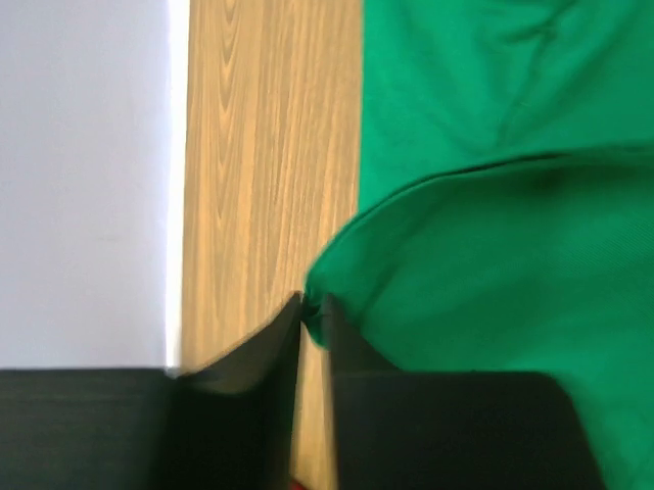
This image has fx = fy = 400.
> How far left/right must the TCP travel to sit in line with the green cloth @ <496, 250>? (Unit: cm)
Approximately 8.4 cm to the right.
> Give me the depth of the green cloth @ <496, 250>. (Unit: cm)
18.6 cm or so.
